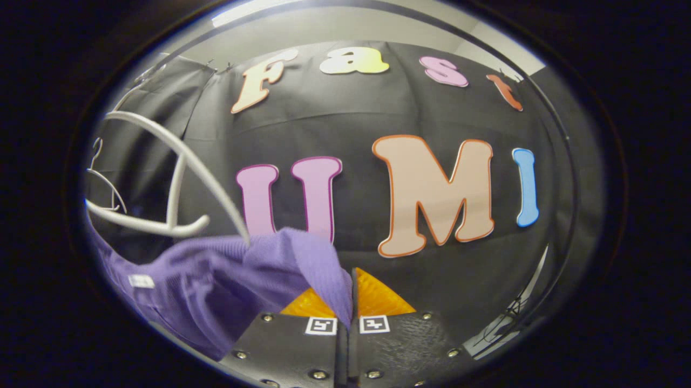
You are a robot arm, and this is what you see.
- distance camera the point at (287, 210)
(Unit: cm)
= 40.4
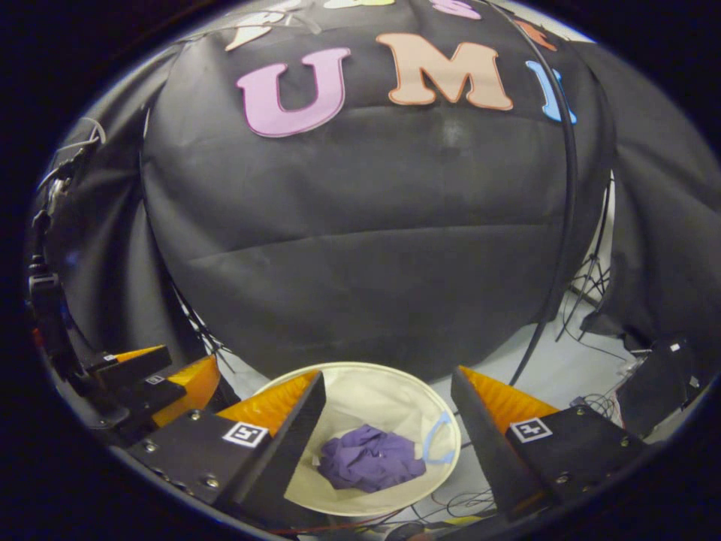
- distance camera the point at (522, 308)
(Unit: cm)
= 72.3
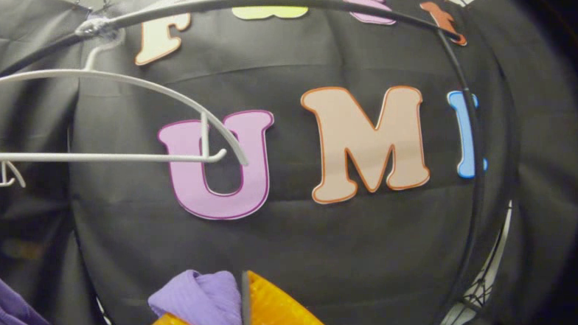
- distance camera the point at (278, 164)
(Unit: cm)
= 55.6
